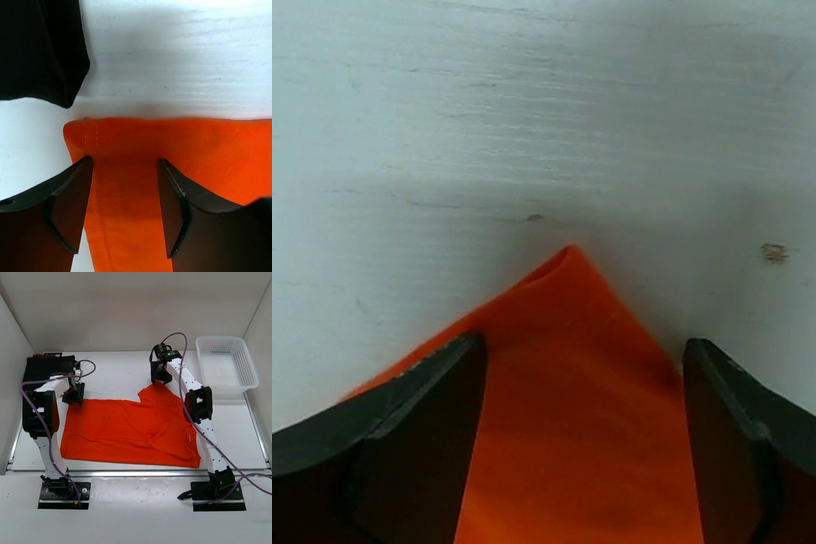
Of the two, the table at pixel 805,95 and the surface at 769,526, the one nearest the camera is the surface at 769,526.
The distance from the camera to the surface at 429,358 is 12.6 cm.
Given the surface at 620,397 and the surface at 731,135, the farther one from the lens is the surface at 620,397.
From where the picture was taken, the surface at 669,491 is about 15.7 cm away.
